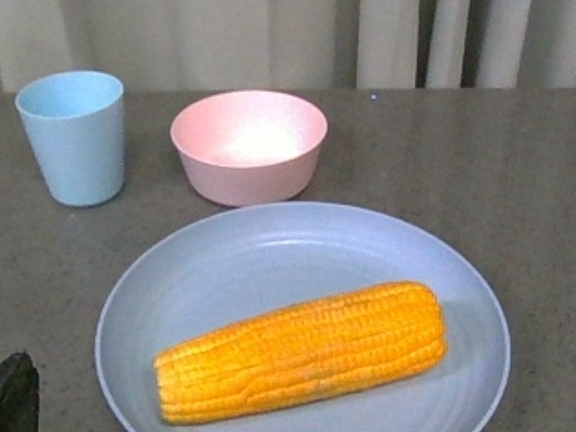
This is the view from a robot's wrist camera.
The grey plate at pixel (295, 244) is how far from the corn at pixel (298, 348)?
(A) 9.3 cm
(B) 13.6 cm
(B) 13.6 cm
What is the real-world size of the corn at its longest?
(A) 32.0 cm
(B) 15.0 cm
(B) 15.0 cm
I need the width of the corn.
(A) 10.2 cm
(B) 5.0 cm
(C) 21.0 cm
(B) 5.0 cm
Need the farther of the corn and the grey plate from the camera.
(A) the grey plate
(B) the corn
(A) the grey plate
